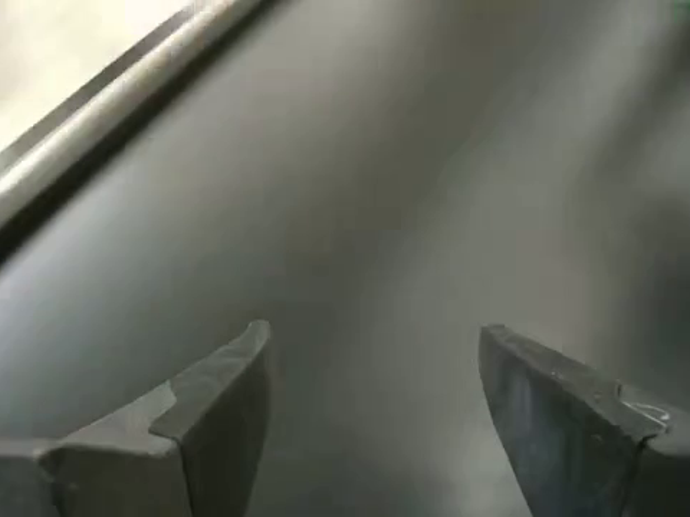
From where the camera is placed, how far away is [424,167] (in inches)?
13.85

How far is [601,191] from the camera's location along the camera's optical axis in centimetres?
34.0

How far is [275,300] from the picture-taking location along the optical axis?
0.305 m

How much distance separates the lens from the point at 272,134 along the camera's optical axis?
36.9 centimetres

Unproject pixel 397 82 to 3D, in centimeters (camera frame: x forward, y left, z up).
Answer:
(39.2, -4.4, 14.7)

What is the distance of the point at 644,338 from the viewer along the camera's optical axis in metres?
0.291

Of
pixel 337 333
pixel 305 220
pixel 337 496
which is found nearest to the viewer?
pixel 337 496

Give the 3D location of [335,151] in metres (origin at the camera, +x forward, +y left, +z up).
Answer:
(0.360, 0.007, 0.082)

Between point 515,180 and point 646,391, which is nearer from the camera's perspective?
point 646,391

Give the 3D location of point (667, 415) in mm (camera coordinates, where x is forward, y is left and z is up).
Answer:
(65, -45, -22)

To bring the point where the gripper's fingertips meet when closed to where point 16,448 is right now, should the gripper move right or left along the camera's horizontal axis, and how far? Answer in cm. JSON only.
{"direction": "left", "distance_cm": 3.3}

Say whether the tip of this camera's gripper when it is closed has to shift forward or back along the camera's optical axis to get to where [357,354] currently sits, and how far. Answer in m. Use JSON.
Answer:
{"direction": "forward", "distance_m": 0.179}

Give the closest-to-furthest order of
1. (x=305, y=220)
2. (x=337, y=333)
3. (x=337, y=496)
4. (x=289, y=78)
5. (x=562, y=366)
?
(x=562, y=366) < (x=337, y=496) < (x=337, y=333) < (x=305, y=220) < (x=289, y=78)

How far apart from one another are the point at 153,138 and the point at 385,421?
27.8 centimetres

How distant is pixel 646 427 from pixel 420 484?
0.722 feet

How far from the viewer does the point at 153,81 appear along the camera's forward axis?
37.7 cm

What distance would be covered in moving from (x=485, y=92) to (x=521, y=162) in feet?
0.246

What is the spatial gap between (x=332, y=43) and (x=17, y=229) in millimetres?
295

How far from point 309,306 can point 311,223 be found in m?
0.063

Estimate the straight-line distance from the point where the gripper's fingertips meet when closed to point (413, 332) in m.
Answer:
0.190

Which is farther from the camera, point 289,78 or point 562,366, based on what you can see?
point 289,78

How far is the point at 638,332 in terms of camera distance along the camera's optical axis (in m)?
0.292

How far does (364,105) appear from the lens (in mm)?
381

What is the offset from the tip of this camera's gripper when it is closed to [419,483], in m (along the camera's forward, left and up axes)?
(0.146, -0.033, -0.104)

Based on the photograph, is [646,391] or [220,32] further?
[220,32]

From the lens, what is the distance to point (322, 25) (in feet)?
1.400

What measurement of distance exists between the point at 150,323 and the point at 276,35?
0.924 feet
